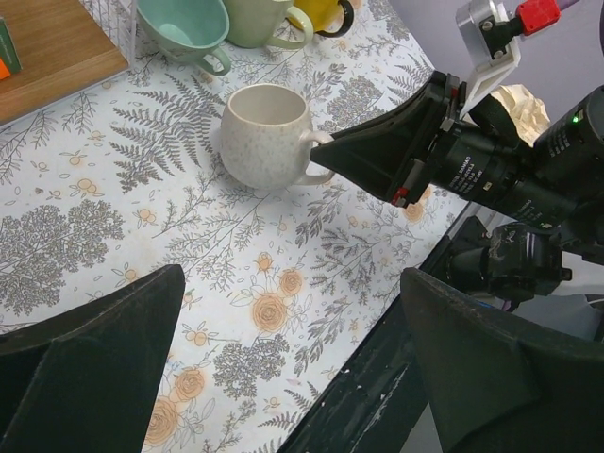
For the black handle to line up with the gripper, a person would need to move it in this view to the left.
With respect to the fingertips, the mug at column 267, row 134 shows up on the left side of the frame.
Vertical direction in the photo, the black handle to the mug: down.
